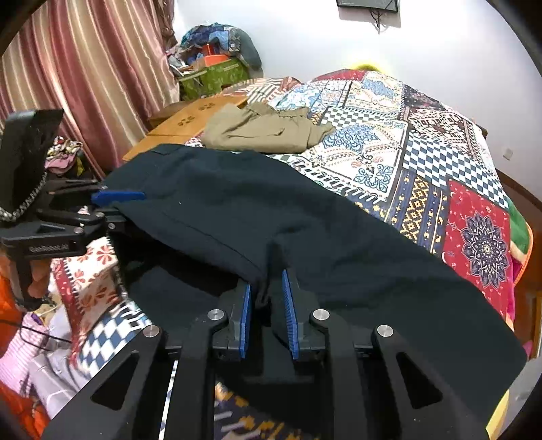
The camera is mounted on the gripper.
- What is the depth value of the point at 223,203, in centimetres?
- around 22.5 centimetres
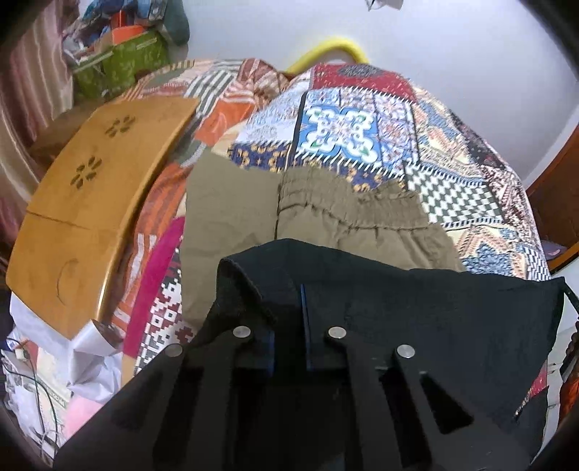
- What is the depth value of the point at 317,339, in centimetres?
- around 7.6 centimetres
